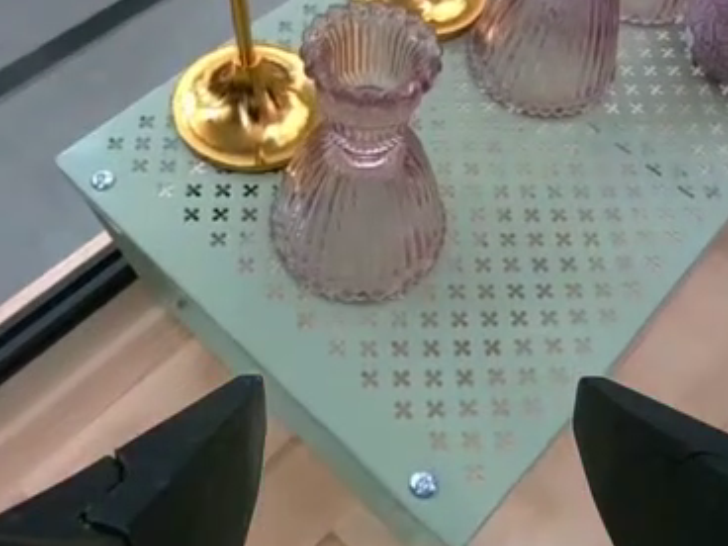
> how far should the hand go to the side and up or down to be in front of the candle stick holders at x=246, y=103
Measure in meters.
0.059 left; 0.038 up
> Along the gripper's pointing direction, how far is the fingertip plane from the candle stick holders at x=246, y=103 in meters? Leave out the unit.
0.171
